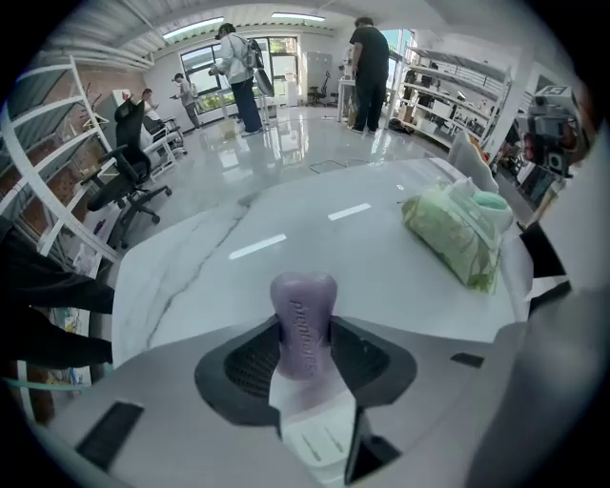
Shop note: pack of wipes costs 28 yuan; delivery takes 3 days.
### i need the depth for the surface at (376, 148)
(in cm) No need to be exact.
141 cm

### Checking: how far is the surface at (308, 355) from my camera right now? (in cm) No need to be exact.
9 cm

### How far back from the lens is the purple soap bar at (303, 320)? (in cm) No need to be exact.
9 cm

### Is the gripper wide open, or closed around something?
Closed around something

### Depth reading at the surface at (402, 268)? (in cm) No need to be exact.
16 cm

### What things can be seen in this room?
A purple bar-like object in a gripper, a white table, a green and white soft package, a black office chair, shelves, windows and several people.

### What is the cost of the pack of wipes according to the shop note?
28 yuan

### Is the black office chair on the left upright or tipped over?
Upright

